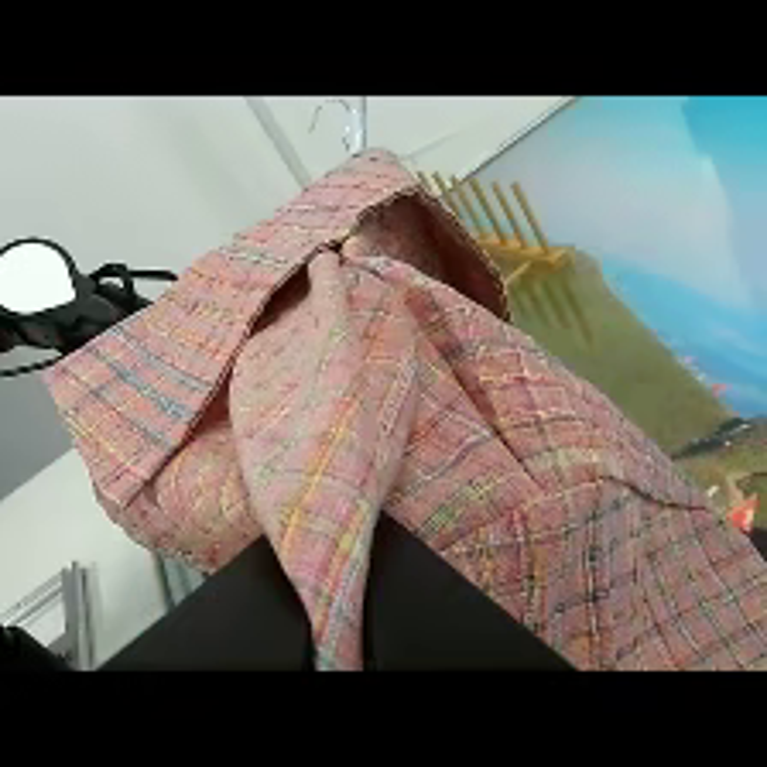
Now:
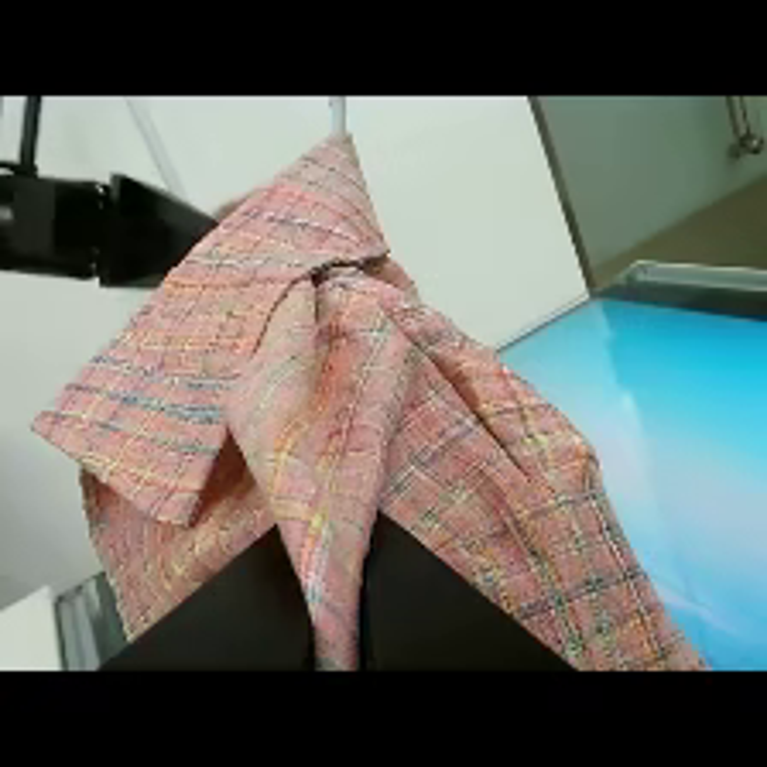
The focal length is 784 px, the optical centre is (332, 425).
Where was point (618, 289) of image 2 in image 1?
out of view
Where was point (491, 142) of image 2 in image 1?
out of view
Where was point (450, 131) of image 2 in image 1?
out of view
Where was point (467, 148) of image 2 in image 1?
out of view
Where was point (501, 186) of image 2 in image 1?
out of view
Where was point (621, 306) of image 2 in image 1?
out of view
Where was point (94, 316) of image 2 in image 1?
[109, 139]
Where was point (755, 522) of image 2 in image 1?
out of view
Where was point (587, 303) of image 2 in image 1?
out of view
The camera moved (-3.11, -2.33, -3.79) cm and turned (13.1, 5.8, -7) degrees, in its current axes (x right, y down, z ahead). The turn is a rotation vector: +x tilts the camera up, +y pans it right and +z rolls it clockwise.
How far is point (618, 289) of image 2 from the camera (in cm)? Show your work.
Match in image 1: out of view, so can't triangulate
Estimated depth ≈ 134.1 cm
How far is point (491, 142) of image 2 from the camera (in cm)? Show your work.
Match in image 1: out of view, so can't triangulate
Estimated depth ≈ 121.4 cm
